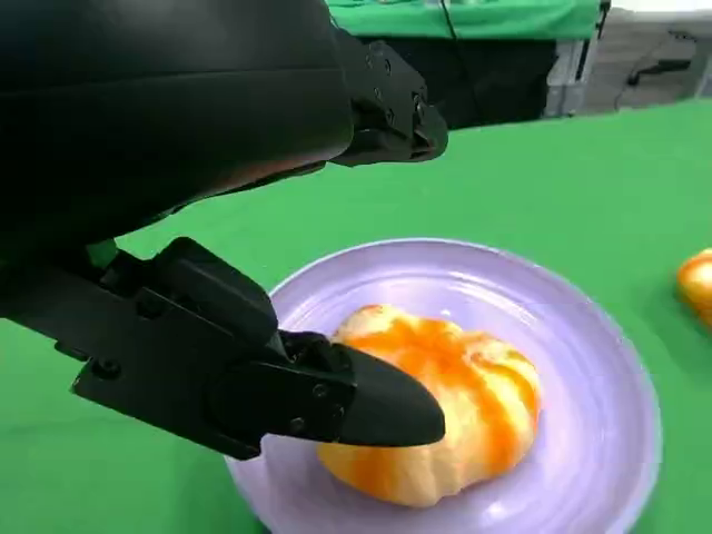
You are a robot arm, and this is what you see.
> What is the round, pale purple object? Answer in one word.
Plate
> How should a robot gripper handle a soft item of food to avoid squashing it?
Grip it gently
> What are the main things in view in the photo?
Black gripper, bread, plate, green tablecloth
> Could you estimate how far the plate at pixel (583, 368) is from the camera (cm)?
21.7 cm.
